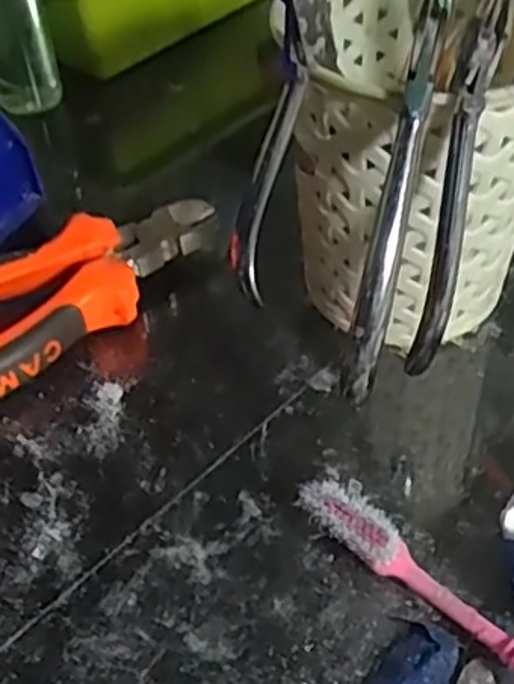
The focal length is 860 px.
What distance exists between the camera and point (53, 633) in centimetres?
26.0

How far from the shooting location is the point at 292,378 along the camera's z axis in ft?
1.101

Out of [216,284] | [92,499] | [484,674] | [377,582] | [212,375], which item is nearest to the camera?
[484,674]

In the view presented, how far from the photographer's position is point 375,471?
30.0 cm

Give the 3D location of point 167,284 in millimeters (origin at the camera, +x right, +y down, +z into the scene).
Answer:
(-39, -24, 381)

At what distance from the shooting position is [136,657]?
0.253 metres

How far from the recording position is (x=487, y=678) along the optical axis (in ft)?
0.792

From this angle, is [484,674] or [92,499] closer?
[484,674]

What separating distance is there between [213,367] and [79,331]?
2.16 inches

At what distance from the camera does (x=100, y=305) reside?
0.342m

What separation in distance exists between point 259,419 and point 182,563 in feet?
0.223

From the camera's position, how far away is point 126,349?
0.358 metres

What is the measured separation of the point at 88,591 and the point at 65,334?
0.108 metres

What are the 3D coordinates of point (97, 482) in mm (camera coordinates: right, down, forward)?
(-57, 50, 301)

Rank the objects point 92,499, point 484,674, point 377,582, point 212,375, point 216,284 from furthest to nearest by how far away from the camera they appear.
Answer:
point 216,284
point 212,375
point 92,499
point 377,582
point 484,674

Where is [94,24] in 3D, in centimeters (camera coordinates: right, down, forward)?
(-8.2, -15.8, 46.4)

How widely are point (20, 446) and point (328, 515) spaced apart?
120mm

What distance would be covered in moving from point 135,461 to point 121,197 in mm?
259

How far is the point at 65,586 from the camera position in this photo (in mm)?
273

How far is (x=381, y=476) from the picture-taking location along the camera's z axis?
0.298 metres

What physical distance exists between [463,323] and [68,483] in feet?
0.536

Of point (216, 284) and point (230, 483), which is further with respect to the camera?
point (216, 284)

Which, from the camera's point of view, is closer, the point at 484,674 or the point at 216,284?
the point at 484,674
